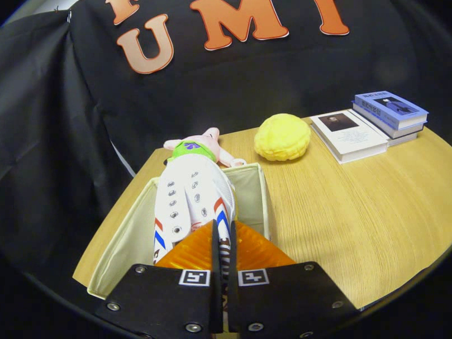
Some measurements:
To guide a person at the camera from the yellow round plush located at <282, 134> to the pink plush toy located at <198, 144>, do I say go left or right?
=> left
If this photo were mirrored left-to-right, would the pink plush toy located at <198, 144> then appear to the left of the yellow round plush located at <282, 134>?
=> no
